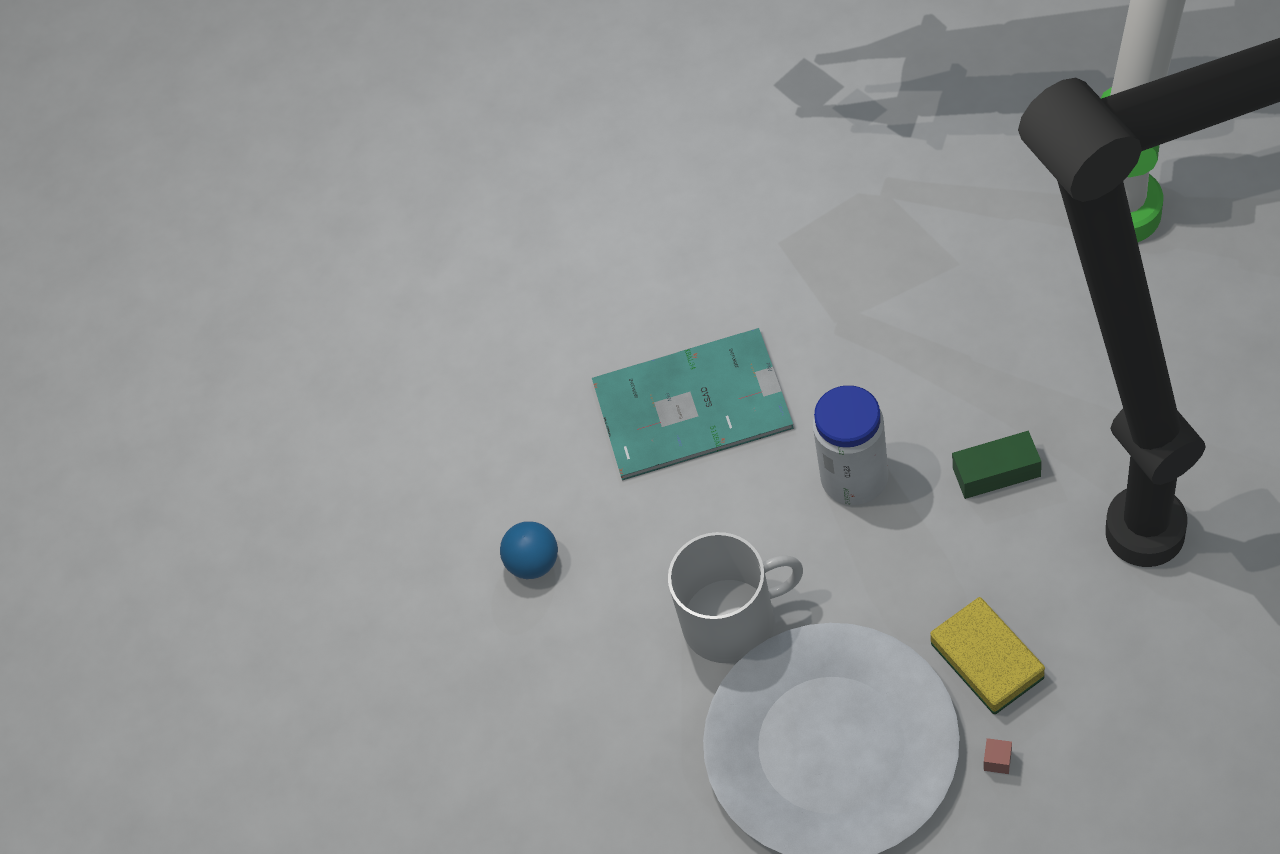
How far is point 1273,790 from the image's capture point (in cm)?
180.8

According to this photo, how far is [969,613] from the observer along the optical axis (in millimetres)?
1910

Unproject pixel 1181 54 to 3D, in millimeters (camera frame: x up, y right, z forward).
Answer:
(405, 589, 2240)

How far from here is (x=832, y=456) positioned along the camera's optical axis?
6.354ft

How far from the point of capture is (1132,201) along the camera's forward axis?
2086 mm

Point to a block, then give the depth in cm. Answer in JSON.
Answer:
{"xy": [996, 464], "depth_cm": 198.0}

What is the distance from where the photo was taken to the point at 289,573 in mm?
2069

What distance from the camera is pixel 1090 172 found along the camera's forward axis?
4.427 ft

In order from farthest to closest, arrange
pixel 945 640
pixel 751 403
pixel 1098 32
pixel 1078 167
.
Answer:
pixel 1098 32
pixel 751 403
pixel 945 640
pixel 1078 167

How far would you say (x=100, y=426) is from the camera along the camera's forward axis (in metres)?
2.196

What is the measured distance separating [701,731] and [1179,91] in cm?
79.8

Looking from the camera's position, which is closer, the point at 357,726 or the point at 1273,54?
the point at 1273,54

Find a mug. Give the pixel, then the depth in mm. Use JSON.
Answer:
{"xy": [722, 589], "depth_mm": 1984}

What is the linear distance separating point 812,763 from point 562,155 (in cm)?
77.7

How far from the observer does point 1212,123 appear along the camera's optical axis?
1406 mm

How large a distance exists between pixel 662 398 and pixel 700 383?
4.2 cm

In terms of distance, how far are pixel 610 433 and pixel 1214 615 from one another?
61.4cm

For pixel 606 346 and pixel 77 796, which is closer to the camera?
pixel 77 796

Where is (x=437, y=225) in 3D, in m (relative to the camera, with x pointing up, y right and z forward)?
(0.222, -0.223, 2.269)
